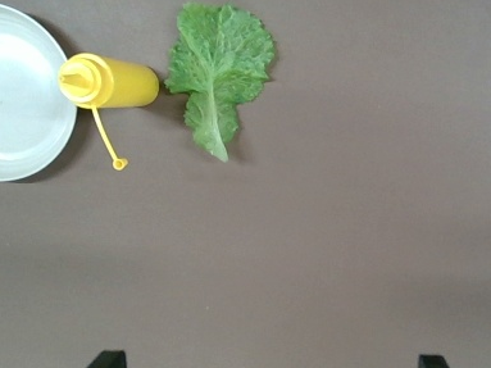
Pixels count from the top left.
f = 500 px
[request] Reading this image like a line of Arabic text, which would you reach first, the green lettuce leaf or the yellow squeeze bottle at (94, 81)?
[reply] The green lettuce leaf
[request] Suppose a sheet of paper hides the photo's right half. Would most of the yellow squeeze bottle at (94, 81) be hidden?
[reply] No
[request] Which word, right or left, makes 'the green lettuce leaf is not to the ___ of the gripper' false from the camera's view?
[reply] Left
